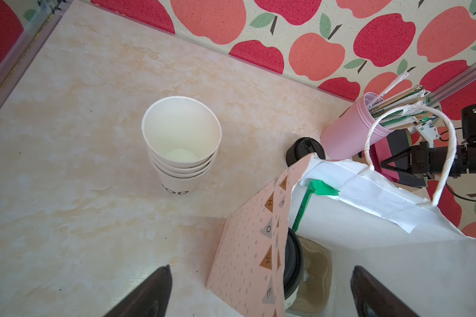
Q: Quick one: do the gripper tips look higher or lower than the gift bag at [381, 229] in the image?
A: Lower
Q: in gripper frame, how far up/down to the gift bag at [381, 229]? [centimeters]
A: 9 centimeters down
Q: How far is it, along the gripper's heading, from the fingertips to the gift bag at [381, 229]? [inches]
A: About 5 inches
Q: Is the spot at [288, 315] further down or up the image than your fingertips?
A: Down
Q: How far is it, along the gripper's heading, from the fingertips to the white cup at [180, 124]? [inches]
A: About 8 inches
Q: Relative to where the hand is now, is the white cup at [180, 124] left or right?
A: Left
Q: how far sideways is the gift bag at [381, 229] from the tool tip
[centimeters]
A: 15 centimeters right
